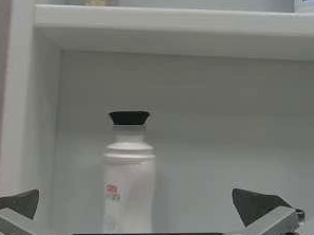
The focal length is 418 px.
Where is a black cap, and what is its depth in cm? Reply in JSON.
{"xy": [129, 118], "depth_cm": 33.3}
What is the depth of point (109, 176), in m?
0.33
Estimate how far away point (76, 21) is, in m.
0.31
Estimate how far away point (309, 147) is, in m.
0.38
